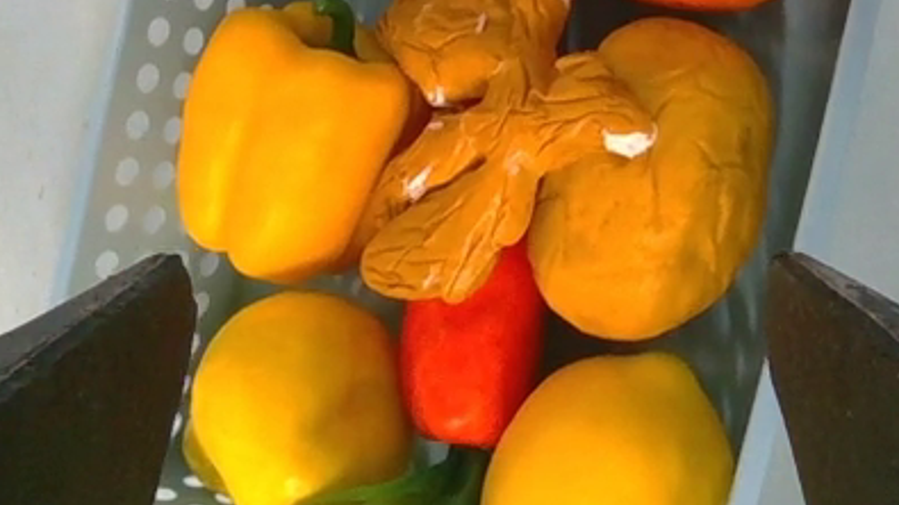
the yellow pepper measured width: 2.5 inches
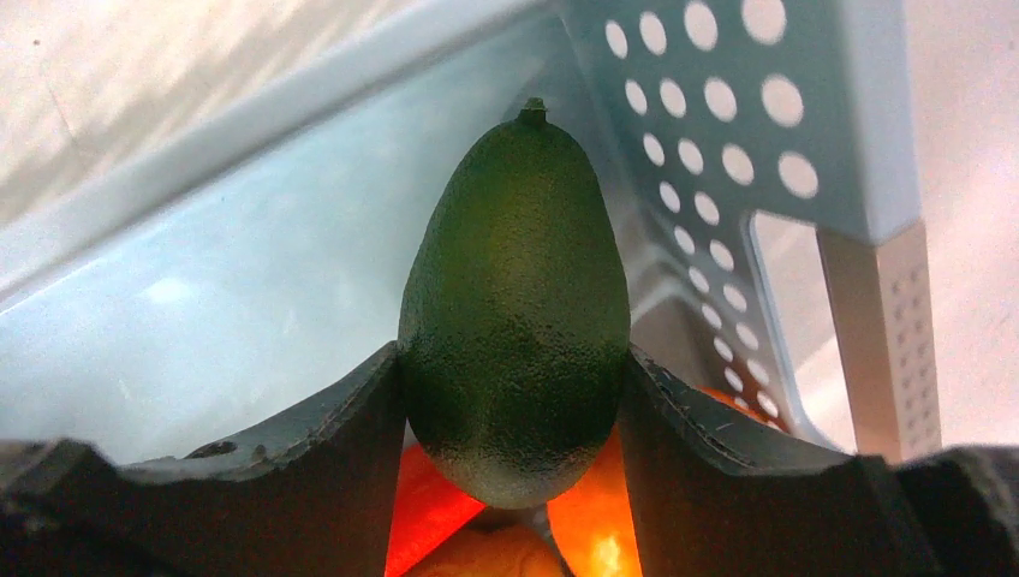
the avocado measured width: 2.1 inches
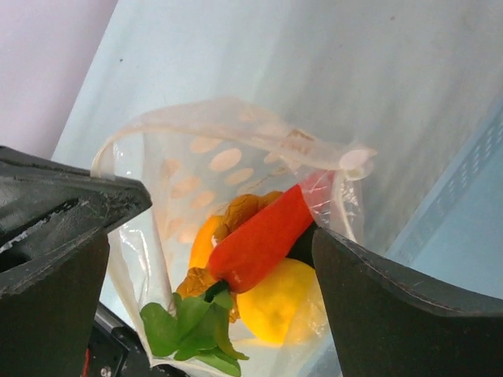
the lemon near <269, 304> measured width: 2.4 inches
